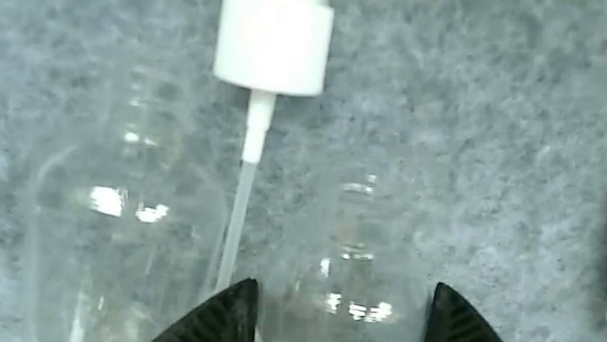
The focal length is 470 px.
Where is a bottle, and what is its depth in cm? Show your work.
Position in the image: (128, 214)
Endpoints: (27, 245), (219, 247)
Span in the image = sqrt((219 - 27)**2 + (247 - 245)**2) = 192 px
Actual span ~ 5.5 cm
Distance = focal length * actual span / span in the image = 470 * 5.5 / 192 = 13.5 cm
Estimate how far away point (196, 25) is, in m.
0.107
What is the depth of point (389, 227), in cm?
13.0
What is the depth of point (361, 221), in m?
0.130
